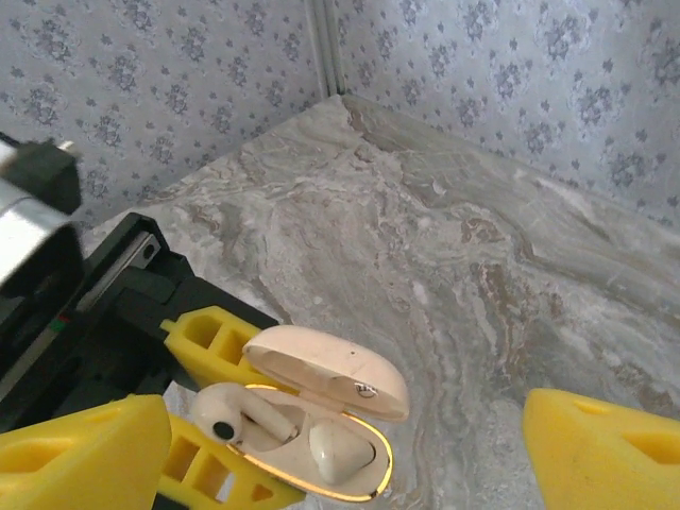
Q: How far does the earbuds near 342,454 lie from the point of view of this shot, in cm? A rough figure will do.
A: The depth is 11 cm.
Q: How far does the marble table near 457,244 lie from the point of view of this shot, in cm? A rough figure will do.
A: The depth is 50 cm.
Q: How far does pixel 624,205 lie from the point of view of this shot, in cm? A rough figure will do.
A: The depth is 52 cm.
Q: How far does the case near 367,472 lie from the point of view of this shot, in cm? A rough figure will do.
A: The depth is 12 cm.
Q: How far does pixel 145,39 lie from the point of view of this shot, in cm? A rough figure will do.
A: The depth is 59 cm.
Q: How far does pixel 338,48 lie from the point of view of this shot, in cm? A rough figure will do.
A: The depth is 78 cm.
